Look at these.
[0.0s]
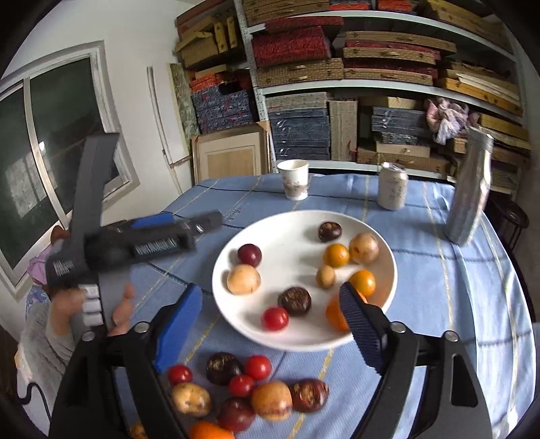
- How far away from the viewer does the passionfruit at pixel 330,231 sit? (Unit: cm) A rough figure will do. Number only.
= 33
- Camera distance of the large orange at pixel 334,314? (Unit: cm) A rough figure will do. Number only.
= 20
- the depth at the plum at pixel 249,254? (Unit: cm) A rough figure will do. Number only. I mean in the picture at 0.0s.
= 30
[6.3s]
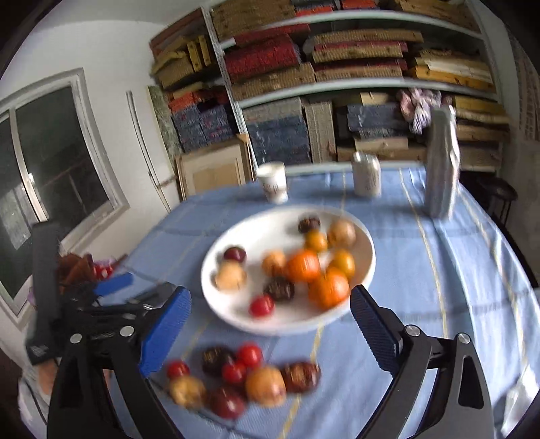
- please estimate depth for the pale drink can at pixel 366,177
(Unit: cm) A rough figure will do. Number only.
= 40
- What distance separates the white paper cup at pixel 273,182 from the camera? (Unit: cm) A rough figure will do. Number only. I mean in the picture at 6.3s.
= 49
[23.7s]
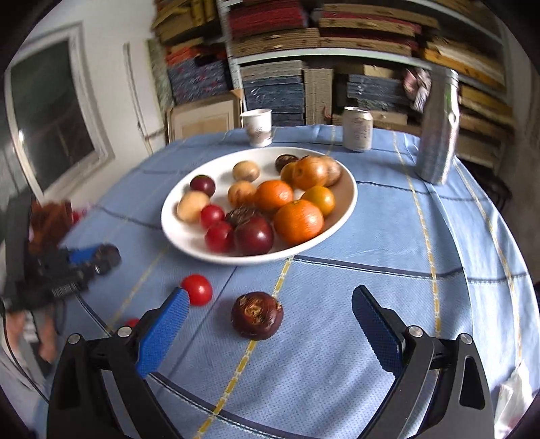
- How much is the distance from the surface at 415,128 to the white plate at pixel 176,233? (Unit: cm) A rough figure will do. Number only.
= 135
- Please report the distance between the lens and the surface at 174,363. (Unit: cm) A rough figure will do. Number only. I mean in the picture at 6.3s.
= 19
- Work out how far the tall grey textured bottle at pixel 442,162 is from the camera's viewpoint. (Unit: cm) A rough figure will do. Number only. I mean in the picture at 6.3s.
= 25
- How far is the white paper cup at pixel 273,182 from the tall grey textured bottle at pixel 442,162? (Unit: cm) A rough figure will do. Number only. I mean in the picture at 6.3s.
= 37
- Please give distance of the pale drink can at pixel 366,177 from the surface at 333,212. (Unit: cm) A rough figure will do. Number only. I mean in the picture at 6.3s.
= 13
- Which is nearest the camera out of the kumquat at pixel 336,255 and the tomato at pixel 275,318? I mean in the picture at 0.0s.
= tomato
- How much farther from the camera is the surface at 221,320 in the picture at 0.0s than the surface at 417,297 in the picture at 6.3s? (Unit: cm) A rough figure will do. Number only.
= 5
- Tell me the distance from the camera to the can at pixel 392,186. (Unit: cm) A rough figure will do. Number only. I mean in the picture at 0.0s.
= 36
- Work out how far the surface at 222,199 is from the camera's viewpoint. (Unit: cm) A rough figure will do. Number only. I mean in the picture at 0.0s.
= 57
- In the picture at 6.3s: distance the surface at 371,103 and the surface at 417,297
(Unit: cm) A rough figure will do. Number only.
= 122
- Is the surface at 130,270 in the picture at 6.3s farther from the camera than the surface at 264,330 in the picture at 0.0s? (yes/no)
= yes
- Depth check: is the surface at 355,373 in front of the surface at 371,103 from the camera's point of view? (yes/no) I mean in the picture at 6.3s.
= yes
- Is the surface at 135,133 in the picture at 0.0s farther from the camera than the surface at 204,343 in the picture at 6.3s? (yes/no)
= yes
